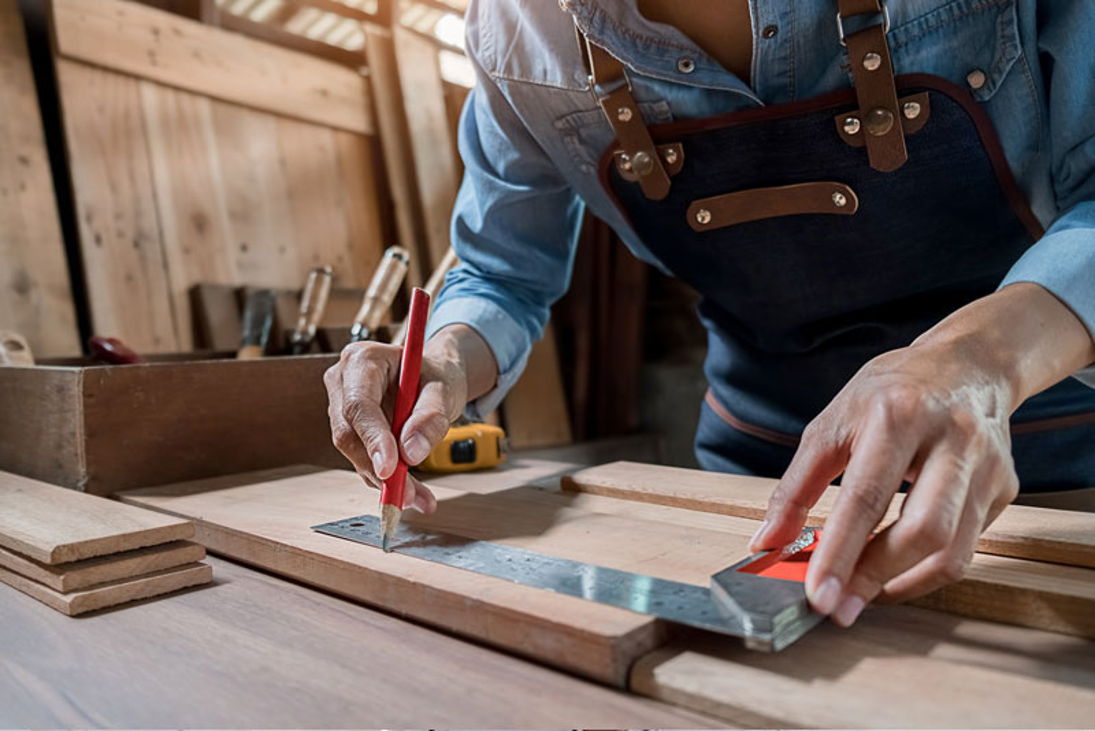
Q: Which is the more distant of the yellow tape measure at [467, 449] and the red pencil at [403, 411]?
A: The yellow tape measure
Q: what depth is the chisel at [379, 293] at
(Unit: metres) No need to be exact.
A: Roughly 0.95 metres
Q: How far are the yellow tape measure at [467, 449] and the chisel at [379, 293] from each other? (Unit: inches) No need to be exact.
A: Roughly 9 inches
